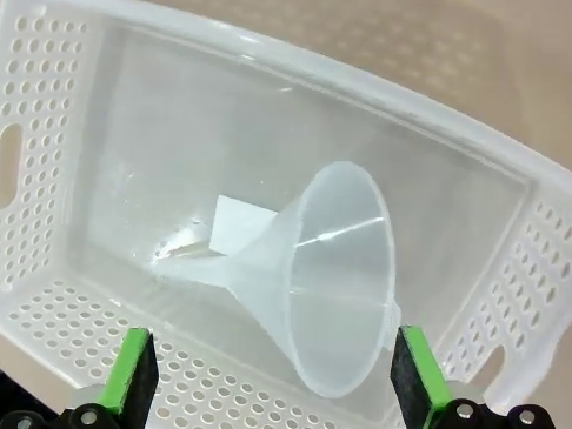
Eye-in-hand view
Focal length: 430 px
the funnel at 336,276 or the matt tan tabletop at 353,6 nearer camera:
the matt tan tabletop
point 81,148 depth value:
26 cm
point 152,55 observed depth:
23 cm
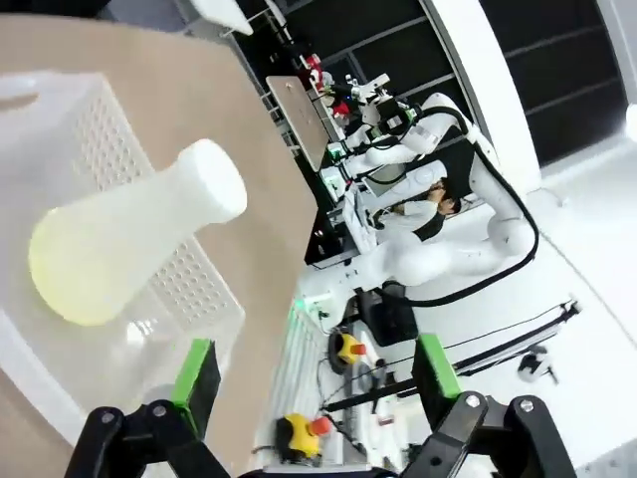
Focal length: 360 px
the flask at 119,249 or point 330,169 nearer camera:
the flask at 119,249
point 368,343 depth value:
143 cm
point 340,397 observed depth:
107 cm
